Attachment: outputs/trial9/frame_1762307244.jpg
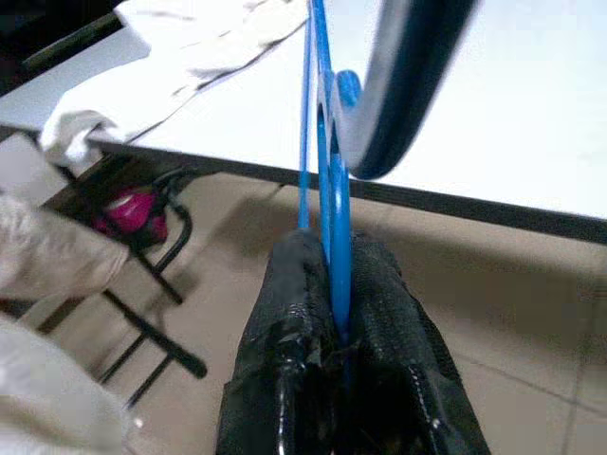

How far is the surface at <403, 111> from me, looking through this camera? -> It's about 2.4 inches away.
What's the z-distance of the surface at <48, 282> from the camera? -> Looks like 26.8 inches.
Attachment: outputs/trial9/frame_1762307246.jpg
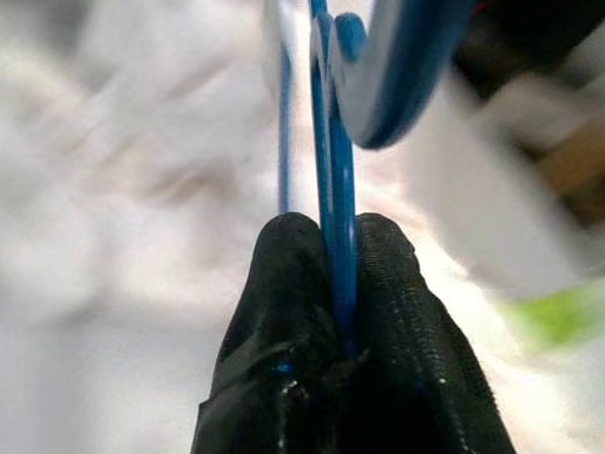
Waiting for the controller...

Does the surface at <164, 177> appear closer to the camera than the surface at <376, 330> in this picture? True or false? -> False.
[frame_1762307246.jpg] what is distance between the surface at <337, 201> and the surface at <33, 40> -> About 9.5 inches apart.
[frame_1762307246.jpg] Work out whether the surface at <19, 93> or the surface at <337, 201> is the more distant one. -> The surface at <19, 93> is more distant.
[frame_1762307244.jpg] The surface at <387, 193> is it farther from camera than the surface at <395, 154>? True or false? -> True.
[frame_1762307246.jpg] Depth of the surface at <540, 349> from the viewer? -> It's about 13.4 inches away.
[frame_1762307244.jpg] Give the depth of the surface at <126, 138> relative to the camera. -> About 14.8 inches from the camera.
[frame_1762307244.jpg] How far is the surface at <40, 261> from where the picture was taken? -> Close to 25.8 inches.
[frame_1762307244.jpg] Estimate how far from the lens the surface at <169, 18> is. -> About 19.1 inches from the camera.
